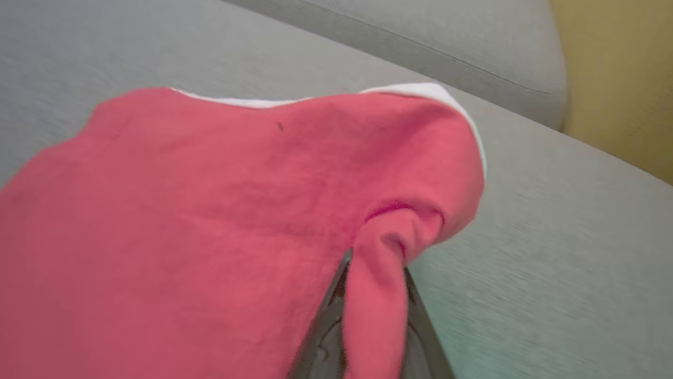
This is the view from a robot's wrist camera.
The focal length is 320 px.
Estimate the distance from the camera to the spot at pixel (516, 257). In millimetres, please.
180
Is the spot at pixel (670, 28) farther from the camera than the spot at pixel (98, 163), or is it the other way around?
spot at pixel (670, 28)
What distance is there between the spot at pixel (670, 28) and the spot at pixel (101, 207) (millimetres)?
544
Give me the depth of the spot at pixel (596, 165). In millimetres, please.
264
What's the depth to the spot at pixel (656, 81) (millimetres)?
339
I'd like the distance from the camera to the spot at pixel (101, 207). In millimetres, please.
142
How far off is the spot at pixel (167, 45) from the spot at pixel (98, 163) (millimetres)?
130
